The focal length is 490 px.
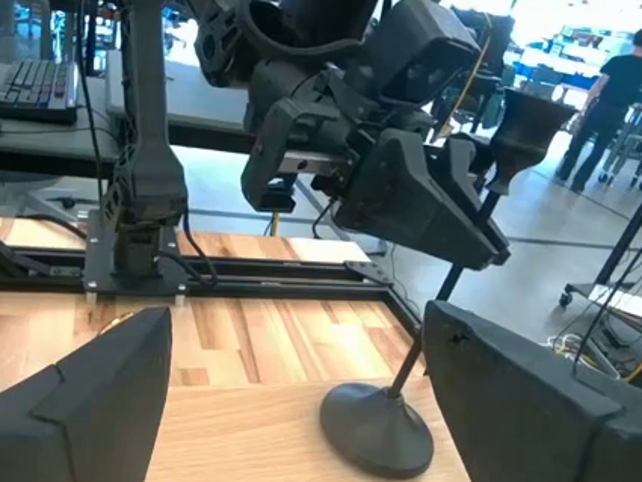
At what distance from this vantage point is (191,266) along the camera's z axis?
0.639 m

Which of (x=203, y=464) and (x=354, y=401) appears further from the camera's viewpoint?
(x=354, y=401)

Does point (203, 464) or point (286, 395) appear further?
point (286, 395)

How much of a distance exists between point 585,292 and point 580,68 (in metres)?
2.783

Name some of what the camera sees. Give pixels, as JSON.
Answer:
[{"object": "person", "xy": [612, 86]}]

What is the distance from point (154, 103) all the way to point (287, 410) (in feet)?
1.195

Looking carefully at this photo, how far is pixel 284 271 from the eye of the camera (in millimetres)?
731

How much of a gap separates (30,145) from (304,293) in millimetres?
518

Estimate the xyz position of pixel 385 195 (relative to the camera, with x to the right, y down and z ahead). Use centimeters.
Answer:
(3.2, -2.3, 26.1)

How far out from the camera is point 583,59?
16.293 ft

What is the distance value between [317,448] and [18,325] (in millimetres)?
378

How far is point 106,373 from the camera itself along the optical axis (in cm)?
6.7

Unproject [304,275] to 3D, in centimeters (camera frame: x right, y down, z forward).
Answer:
(-2.8, 5.3, 74.2)

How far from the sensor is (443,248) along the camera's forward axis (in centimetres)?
25.1

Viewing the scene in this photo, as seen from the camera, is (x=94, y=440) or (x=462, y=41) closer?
(x=94, y=440)

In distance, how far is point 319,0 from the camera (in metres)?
0.302

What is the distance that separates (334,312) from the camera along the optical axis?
0.685 m

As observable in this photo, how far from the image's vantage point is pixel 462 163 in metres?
0.272
